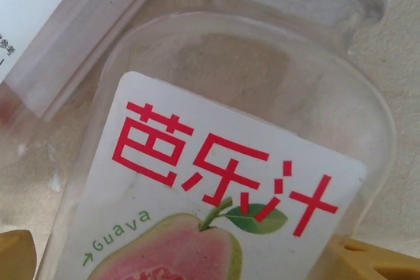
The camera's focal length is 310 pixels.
[INFO] distance from fingertips to the guava bottle at (207, 208) (cm): 3.9
